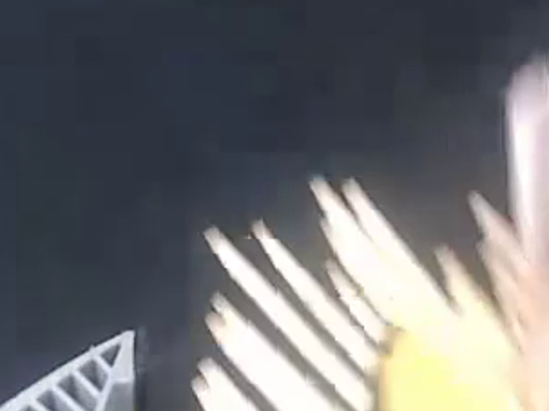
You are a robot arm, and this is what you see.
<question>Okay, the spot at (395, 212) versus the spot at (115, 393): which one's closer to the camera?</question>
<answer>spot at (115, 393)</answer>
<question>Okay, the spot at (417, 406) versus the spot at (214, 410): which one's closer to the camera?</question>
<answer>spot at (417, 406)</answer>
<question>Could you estimate how far the spot at (60, 57) is from the camera? Give it in centimetres. Number only.</question>
<answer>27.5</answer>
